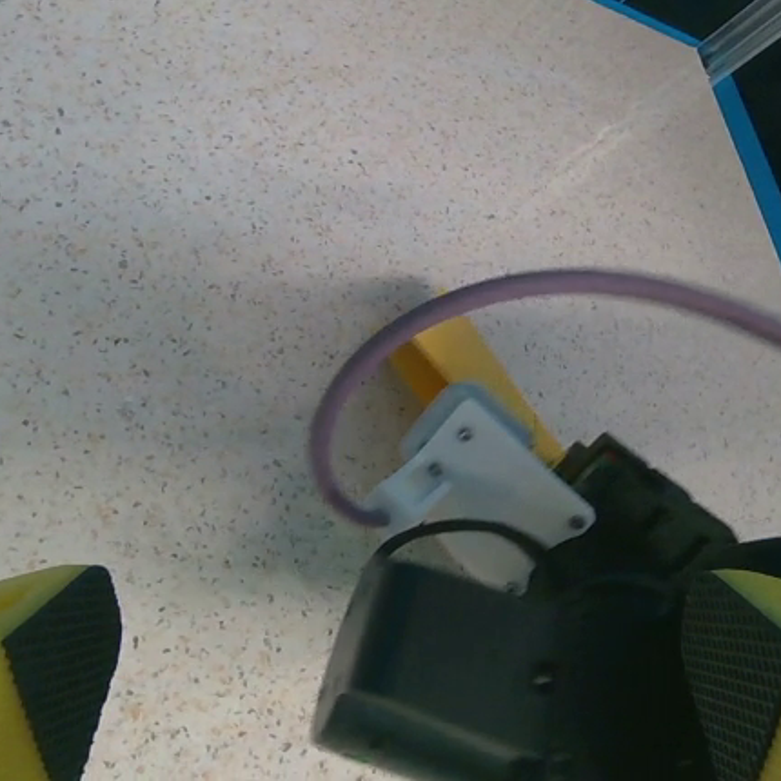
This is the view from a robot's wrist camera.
find the forward offset of the paper plane at [454, 360] from the fingertips along the tool axis
I need it in inches. 10.1 inches
Estimate the left/right move needed to align the gripper with the paper plane at [454, 360]. I need it in inches. right by 1.1 inches
